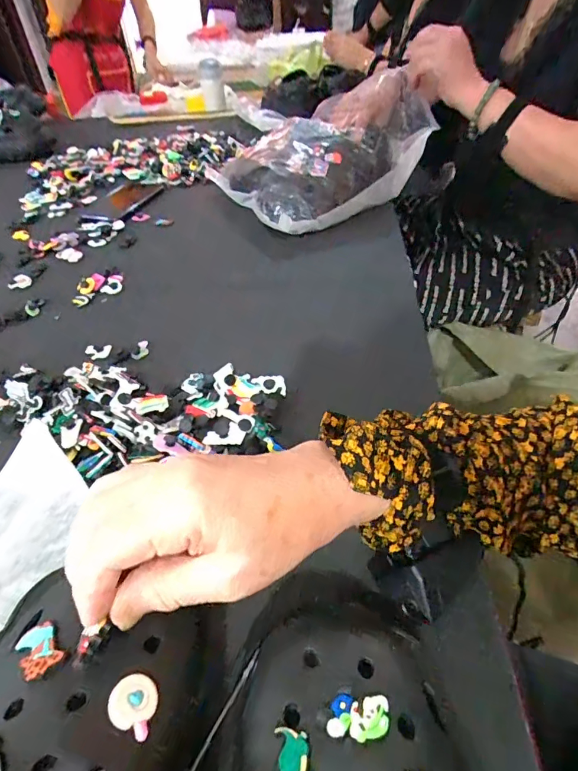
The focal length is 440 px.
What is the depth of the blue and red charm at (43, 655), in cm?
19.5
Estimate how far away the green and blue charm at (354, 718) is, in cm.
17.6
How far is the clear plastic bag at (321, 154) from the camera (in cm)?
71.9
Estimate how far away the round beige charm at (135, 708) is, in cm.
18.0
